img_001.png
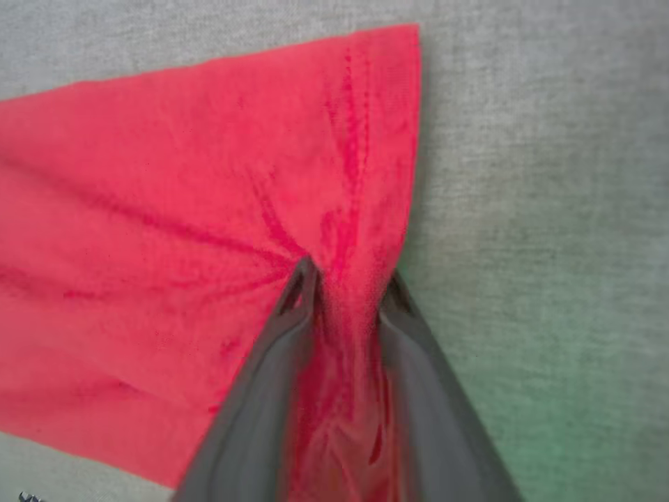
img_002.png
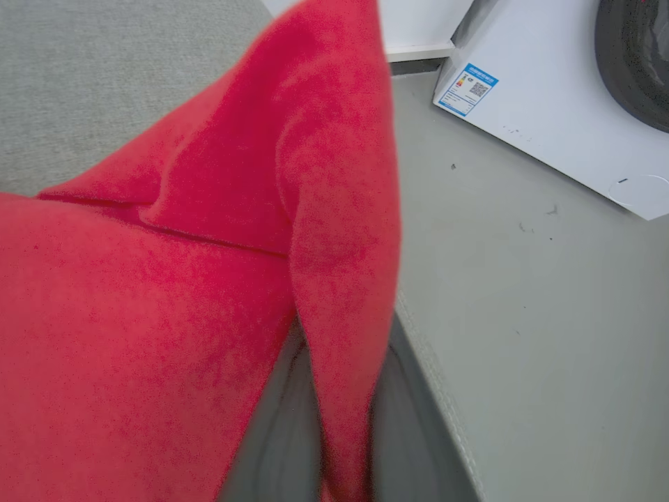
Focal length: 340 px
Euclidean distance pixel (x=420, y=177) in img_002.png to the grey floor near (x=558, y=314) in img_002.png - 15.7 inches
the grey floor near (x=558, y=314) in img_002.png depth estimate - 26.6 inches
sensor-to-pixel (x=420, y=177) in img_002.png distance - 27.2 inches
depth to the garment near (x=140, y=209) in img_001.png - 4.6 inches
